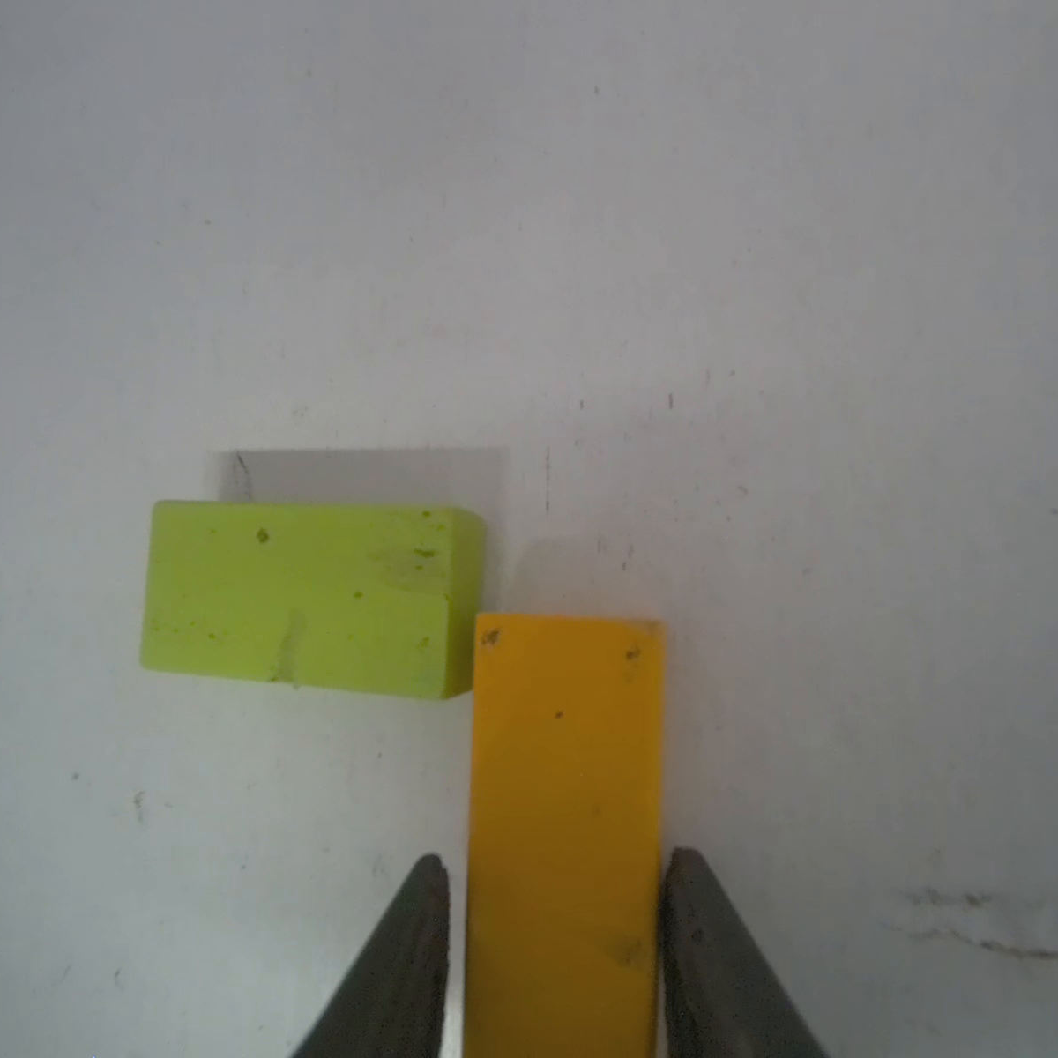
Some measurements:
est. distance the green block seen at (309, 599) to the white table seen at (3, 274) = 115 mm
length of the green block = 58 mm
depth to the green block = 95 mm
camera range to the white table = 136 mm
